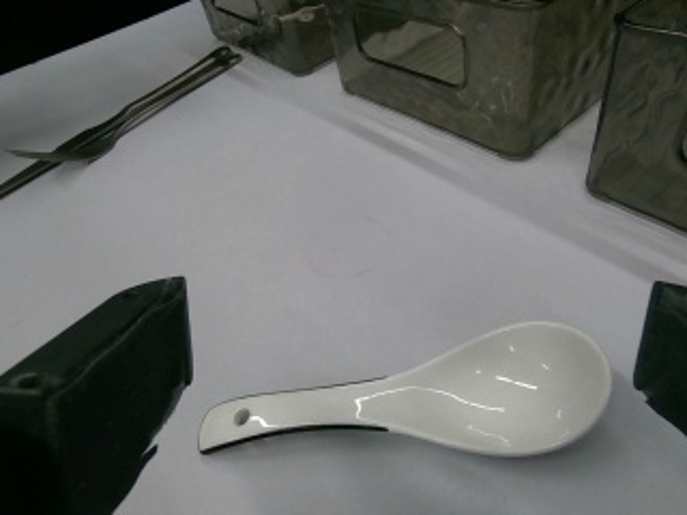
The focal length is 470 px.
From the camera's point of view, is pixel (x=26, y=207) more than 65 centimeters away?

no

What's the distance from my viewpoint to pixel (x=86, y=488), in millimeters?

It's about 62 millimeters away.

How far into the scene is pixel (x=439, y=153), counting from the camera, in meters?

Around 0.248 meters.

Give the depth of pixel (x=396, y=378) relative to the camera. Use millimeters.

About 155 millimeters.

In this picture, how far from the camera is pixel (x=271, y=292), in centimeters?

About 20.8 centimeters from the camera.

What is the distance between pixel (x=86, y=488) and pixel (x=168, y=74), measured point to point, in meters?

Around 0.410 meters, point to point.

